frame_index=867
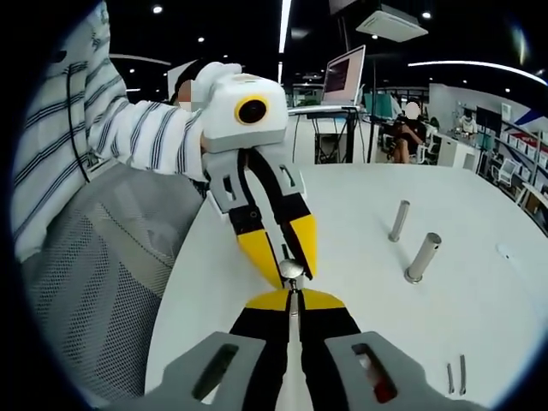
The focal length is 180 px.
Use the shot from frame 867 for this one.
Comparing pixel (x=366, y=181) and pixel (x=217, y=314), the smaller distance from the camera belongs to pixel (x=217, y=314).
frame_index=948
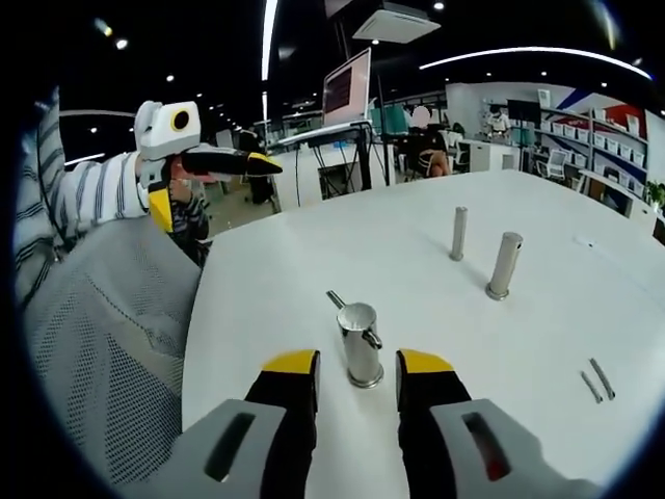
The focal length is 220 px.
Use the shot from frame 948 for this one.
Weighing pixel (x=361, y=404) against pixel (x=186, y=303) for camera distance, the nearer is pixel (x=361, y=404).
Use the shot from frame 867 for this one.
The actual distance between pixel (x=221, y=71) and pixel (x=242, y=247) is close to 151 mm.
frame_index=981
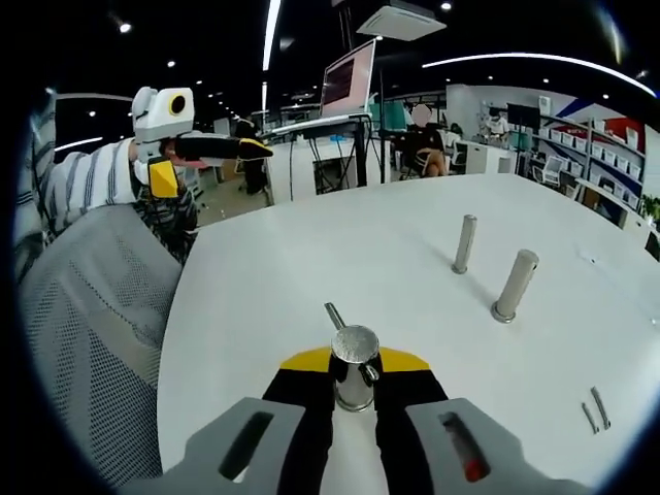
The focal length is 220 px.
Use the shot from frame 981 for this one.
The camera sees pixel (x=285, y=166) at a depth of 1775 mm.
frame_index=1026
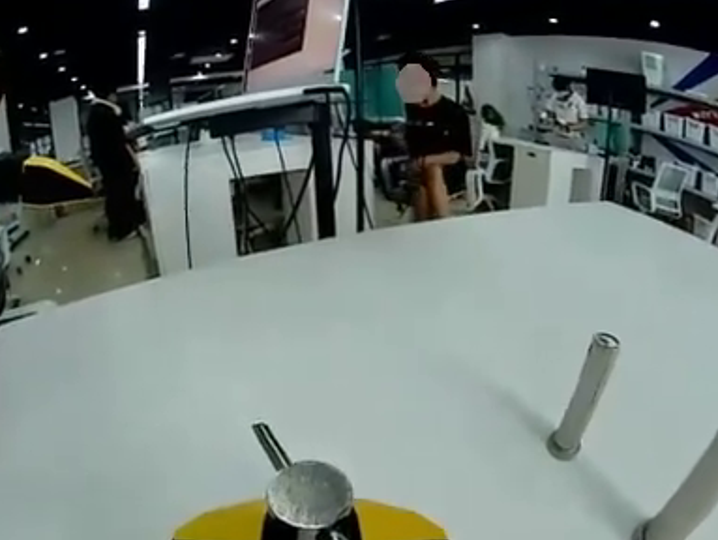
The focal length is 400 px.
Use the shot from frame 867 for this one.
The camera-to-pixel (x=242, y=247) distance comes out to 126 mm.
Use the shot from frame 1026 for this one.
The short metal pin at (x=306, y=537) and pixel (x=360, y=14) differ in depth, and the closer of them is the short metal pin at (x=306, y=537).
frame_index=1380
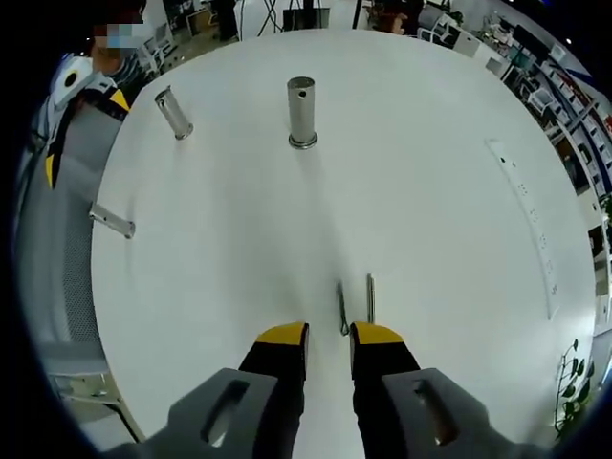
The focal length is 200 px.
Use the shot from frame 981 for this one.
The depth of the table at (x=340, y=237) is 297 mm.
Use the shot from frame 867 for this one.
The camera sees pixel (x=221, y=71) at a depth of 118 mm.
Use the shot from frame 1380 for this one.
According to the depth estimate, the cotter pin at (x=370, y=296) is 134 mm from the camera.
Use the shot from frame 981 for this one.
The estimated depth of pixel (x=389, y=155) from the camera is 1941 mm.
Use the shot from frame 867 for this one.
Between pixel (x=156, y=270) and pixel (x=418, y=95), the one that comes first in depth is pixel (x=156, y=270).
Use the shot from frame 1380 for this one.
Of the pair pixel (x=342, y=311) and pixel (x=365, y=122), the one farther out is pixel (x=365, y=122).
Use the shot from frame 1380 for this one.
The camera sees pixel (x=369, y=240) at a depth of 147 mm.
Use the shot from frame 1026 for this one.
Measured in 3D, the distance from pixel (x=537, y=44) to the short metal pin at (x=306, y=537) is 6121 mm.
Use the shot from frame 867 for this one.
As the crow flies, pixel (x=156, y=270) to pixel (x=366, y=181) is 471 mm.
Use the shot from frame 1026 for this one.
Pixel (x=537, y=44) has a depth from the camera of 4530 mm.
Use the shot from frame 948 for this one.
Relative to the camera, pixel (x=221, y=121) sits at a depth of 3908 mm.
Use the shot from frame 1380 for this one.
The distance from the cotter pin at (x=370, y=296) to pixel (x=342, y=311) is 22 mm.
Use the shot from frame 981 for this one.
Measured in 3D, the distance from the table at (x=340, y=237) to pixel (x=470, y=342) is 209 mm.
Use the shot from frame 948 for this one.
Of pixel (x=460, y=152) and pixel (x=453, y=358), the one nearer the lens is pixel (x=453, y=358).
